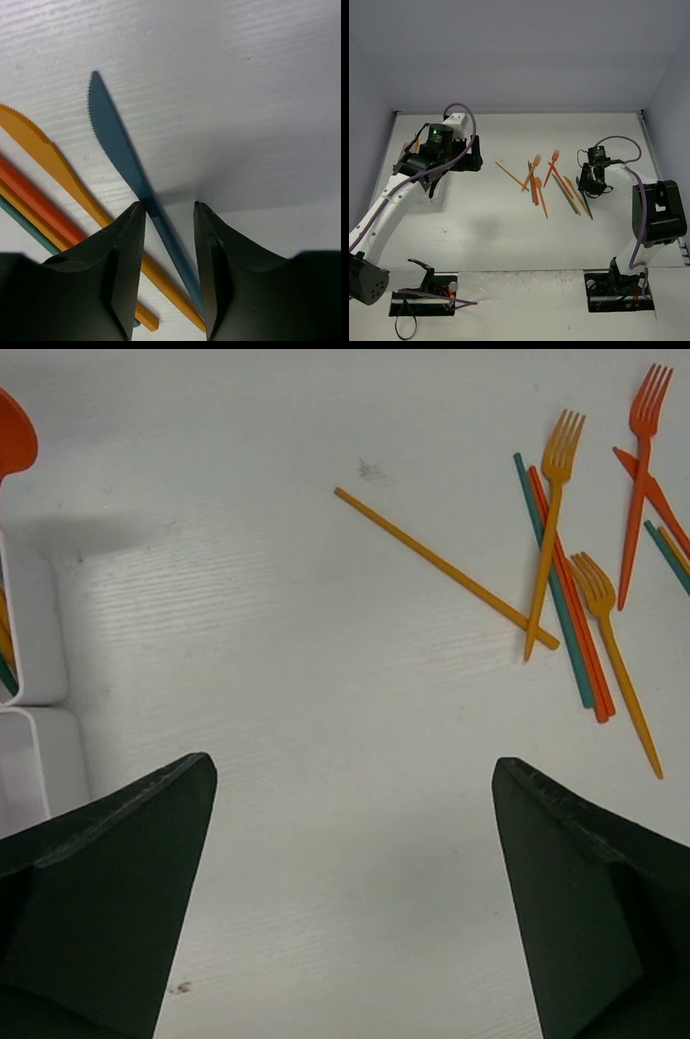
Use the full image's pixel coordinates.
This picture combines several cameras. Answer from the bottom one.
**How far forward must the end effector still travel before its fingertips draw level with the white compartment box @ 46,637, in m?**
0.145 metres

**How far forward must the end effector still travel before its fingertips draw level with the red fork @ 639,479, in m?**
0.305 metres

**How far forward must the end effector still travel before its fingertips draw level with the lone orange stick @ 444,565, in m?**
0.232 metres

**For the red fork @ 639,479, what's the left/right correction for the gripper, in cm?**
19.8 centimetres to the right

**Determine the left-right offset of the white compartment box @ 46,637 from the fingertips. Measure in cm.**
17.9 centimetres to the left

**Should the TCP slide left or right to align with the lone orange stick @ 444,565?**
right

